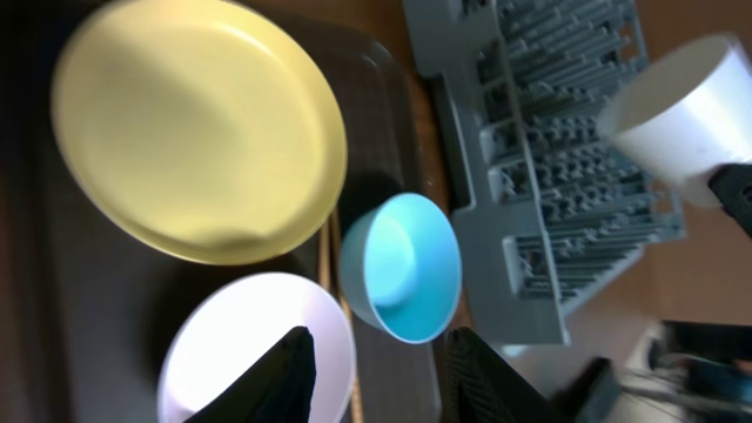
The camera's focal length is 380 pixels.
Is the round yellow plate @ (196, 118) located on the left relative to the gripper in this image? yes
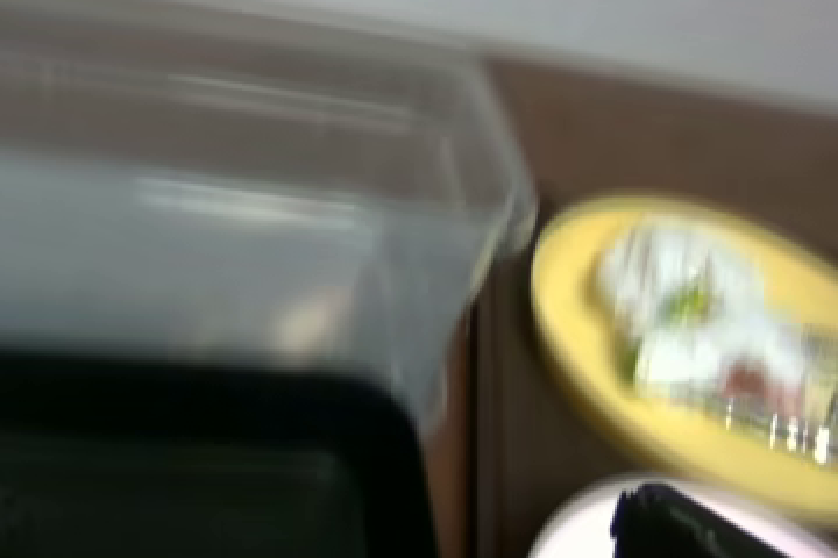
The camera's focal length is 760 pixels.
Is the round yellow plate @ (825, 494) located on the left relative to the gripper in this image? no
